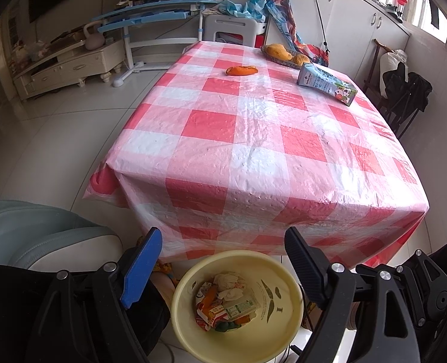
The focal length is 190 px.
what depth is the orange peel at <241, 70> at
~11.3 inches.
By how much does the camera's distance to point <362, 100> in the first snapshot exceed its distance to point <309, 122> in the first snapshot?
~4.0 inches.
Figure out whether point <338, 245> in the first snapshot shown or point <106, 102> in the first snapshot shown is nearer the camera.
Point <338, 245> in the first snapshot shown.
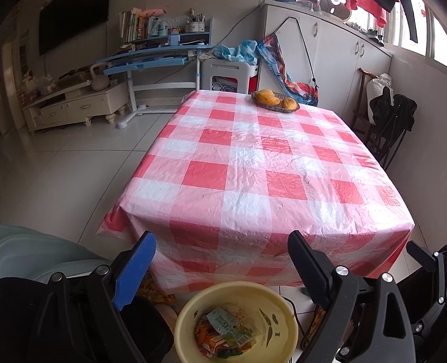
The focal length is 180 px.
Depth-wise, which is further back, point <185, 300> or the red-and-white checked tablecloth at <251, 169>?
Point <185, 300>.
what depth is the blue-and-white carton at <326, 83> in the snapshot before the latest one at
~10.8 inches.
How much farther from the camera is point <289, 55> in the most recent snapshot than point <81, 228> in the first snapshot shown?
27.2 inches.
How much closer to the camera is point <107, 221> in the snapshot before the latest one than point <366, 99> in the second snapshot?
20.9 inches.
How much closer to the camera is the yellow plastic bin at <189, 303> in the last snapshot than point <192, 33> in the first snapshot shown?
30.8 inches.
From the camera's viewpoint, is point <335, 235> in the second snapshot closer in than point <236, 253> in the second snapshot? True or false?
True.
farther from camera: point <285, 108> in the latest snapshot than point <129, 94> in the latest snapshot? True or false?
False.
